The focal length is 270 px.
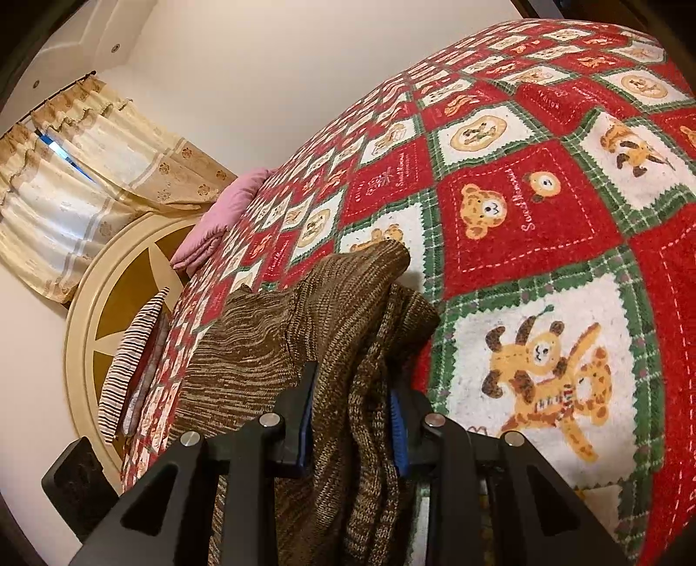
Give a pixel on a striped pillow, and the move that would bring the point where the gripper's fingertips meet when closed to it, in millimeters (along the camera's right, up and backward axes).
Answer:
(131, 357), offset (-773, -169, -563)

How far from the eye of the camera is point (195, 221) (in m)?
1.383

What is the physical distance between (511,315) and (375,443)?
2.65 inches

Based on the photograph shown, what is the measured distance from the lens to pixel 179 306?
39.35 inches

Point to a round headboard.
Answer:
(105, 305)

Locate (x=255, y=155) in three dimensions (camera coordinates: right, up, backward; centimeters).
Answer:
(-69.5, 106.1, -168.4)

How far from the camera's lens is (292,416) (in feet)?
0.244

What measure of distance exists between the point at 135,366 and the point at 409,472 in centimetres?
101.3

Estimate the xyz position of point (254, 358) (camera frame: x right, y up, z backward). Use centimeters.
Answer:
(-6.3, -3.9, -16.6)

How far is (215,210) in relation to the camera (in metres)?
1.065

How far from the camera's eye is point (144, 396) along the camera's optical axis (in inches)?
27.06

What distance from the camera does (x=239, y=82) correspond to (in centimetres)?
126.8

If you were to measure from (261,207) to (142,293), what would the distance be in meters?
0.930

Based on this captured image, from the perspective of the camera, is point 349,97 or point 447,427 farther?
point 349,97

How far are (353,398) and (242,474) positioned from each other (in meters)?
0.045

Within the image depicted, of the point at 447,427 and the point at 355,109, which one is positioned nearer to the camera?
the point at 447,427

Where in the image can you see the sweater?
(331, 314)

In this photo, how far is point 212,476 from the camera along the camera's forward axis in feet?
0.174

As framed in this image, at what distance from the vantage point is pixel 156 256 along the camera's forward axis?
3.832ft

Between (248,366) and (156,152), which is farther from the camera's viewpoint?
(156,152)
